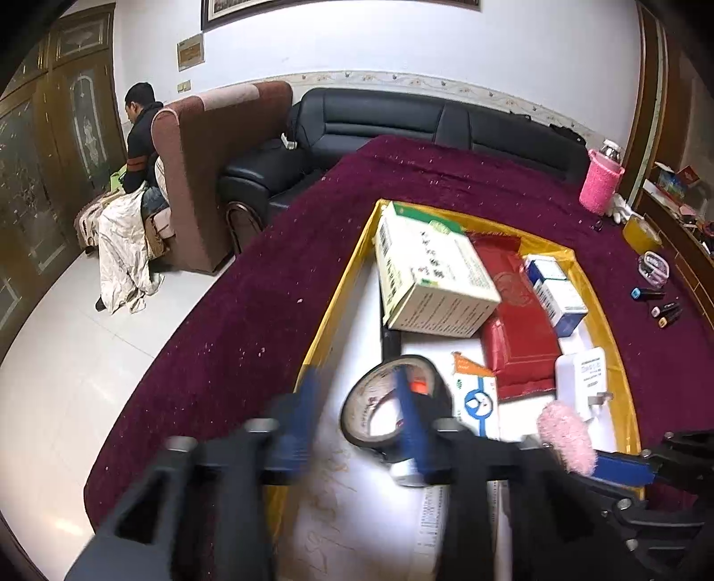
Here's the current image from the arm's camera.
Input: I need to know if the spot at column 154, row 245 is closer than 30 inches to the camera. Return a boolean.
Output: false
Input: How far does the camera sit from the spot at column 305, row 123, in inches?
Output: 51 inches
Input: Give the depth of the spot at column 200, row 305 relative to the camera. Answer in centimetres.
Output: 20 centimetres
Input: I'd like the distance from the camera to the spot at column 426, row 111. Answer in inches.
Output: 46 inches
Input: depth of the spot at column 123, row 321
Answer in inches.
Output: 43 inches
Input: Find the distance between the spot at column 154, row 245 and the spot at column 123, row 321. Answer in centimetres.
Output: 46 centimetres
